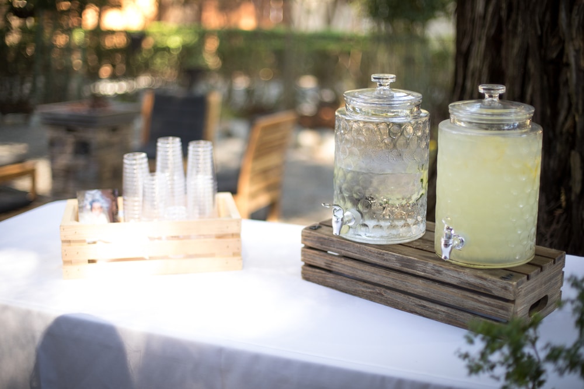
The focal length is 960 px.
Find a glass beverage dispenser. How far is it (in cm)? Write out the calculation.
Location: (487, 182)
Opposite edges: (483, 266), (492, 84)
Span in pixels = √((492 - 483)² + (266 - 84)²) = 182 px
Real span ≈ 33.9 cm
Depth = focal length × real span / span in pixels = 960 × 33.9 / 182 = 178.8 cm
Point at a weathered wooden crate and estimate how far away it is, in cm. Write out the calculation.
Location: (432, 279)
Opposite edges: (303, 260), (560, 297)
Span in pixels = √((560 - 303)² + (297 - 260)²) = 260 px
Real span ≈ 50.1 cm
Depth = focal length × real span / span in pixels = 960 × 50.1 / 260 = 185.0 cm
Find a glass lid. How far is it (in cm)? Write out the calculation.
Location: (492, 111)
Opposite edges: (448, 108), (532, 114)
Span in pixels = √((532 - 448)² + (114 - 108)²) = 84 px
Real span ≈ 15.5 cm
Depth = focal length × real span / span in pixels = 960 × 15.5 / 84 = 177.1 cm
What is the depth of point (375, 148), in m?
1.90
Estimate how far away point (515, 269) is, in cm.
177.8
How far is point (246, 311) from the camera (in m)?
1.87
